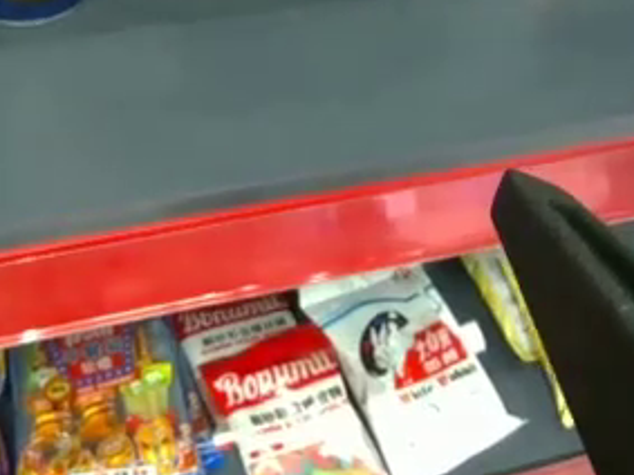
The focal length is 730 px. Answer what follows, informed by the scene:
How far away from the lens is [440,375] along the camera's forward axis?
0.71 meters

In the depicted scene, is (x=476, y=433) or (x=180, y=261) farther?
(x=476, y=433)

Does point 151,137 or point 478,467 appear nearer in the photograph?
point 151,137

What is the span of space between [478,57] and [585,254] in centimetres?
30.5

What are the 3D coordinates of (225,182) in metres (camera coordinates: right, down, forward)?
(-0.039, -0.023, 0.310)

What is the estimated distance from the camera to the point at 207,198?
11.96 inches

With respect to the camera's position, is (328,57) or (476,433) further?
(476,433)

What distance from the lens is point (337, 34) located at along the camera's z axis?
0.40 meters

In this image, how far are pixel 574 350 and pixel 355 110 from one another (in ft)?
0.84

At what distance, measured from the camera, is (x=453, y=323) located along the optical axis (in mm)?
739

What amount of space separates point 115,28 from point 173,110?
0.270ft

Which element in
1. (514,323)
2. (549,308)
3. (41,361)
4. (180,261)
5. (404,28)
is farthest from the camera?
(514,323)

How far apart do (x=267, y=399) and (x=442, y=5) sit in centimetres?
37.5

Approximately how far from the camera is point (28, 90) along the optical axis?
0.34 metres

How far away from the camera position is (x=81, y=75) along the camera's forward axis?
35.4 cm

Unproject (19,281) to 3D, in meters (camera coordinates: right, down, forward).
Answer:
(-0.118, 0.018, 0.274)

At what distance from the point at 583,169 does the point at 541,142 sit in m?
0.02

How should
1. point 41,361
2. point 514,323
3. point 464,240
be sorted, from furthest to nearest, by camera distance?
1. point 514,323
2. point 41,361
3. point 464,240

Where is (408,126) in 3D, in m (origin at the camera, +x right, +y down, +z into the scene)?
(0.041, -0.051, 0.353)

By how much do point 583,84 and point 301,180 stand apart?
6.43 inches

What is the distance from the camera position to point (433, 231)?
0.34 m

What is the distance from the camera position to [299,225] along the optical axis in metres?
0.31

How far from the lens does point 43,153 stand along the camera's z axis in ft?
1.01
